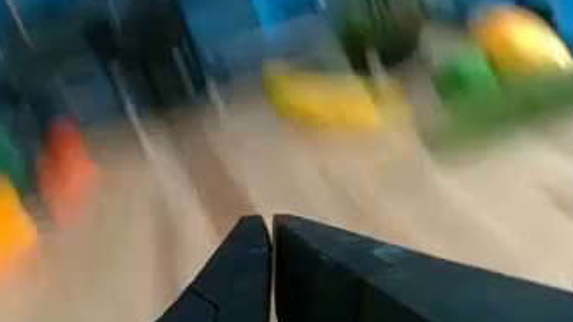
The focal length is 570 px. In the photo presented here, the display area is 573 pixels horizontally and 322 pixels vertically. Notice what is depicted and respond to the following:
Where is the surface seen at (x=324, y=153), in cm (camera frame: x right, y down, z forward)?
(3.3, -0.7, 54.7)

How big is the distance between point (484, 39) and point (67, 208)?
0.46 m

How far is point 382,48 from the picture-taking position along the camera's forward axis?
0.62m

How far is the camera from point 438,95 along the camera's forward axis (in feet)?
1.94

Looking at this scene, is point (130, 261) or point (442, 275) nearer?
point (442, 275)

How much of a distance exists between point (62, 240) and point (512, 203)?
15.27 inches

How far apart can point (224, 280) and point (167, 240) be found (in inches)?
16.50

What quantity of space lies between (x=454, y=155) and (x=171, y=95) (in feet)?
1.26

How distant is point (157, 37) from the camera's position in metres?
0.70

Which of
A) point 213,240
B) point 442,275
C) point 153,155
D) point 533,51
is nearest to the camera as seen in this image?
point 442,275

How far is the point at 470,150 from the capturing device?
1.592ft

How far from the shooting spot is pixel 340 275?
0.08 metres

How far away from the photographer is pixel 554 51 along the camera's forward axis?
1.727ft

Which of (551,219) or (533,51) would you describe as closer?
(551,219)

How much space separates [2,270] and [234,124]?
0.30 m

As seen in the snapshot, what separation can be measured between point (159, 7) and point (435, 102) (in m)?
0.35

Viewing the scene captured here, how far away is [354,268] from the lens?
7.6 centimetres

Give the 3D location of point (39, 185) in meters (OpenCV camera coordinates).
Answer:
(-0.282, 0.029, 0.621)

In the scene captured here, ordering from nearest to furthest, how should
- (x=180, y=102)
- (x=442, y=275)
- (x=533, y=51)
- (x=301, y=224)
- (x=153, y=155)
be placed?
1. (x=442, y=275)
2. (x=301, y=224)
3. (x=533, y=51)
4. (x=153, y=155)
5. (x=180, y=102)

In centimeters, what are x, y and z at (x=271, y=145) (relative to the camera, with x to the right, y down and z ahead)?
(-1.8, -1.7, 59.4)

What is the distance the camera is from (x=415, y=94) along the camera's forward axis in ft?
2.01

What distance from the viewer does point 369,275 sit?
0.07 m

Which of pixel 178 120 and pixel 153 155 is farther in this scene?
pixel 178 120
